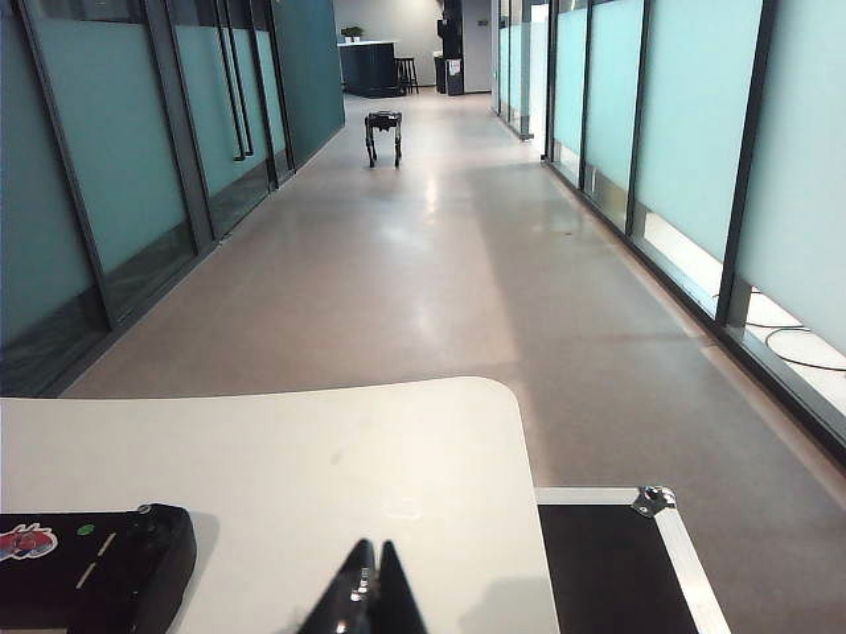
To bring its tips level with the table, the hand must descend 23.6 cm.
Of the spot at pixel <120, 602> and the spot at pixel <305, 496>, the spot at pixel <305, 496> is lower.
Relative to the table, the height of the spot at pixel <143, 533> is 3.9 cm.
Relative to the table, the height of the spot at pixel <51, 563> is 2.6 cm.
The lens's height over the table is 30.7 cm.
